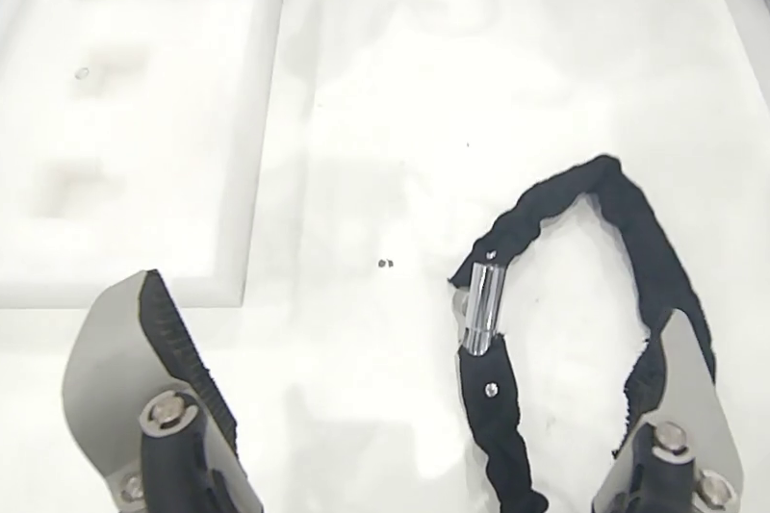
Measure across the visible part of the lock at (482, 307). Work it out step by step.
True size ≈ 5.1 cm
Opposite edges: (476, 356), (488, 261)
Apparent size = sqrt((488 - 476)^2 + (356 - 261)^2) = 96 px
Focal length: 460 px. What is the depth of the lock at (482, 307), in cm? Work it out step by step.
Distance from the camera = focal length * true size / apparent size = 460 * 5.1 / 96 = 24.4 cm
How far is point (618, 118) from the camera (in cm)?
33.1
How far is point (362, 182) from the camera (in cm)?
31.0
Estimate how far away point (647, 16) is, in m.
0.36
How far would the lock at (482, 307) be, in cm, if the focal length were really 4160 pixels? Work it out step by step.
Distance from the camera = focal length * true size / apparent size = 4160 * 5.1 / 96 = 221.0 cm
